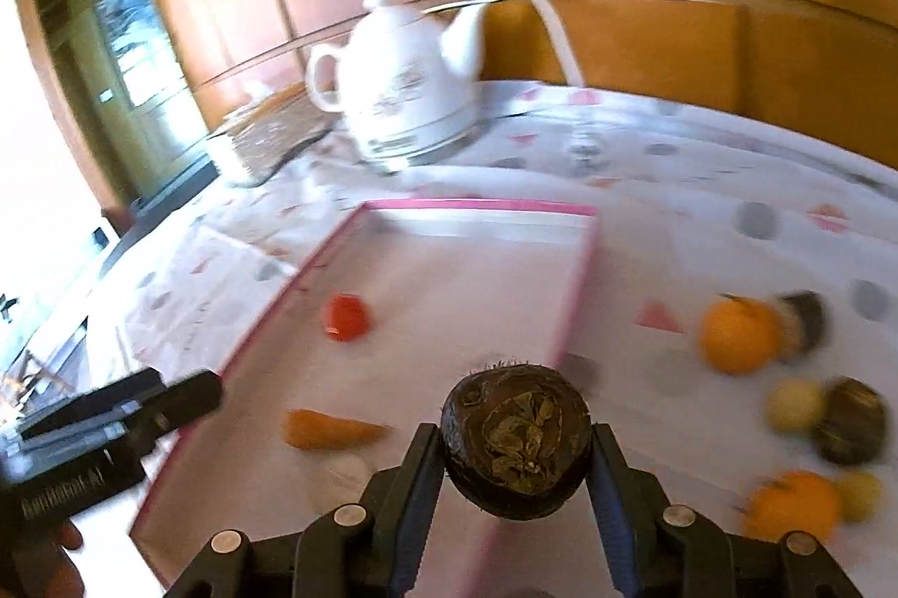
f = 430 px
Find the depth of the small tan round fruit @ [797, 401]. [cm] 16.4 centimeters
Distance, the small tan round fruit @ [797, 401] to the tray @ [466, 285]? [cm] 20.1 centimeters
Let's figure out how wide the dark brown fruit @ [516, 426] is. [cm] 3.7 centimeters
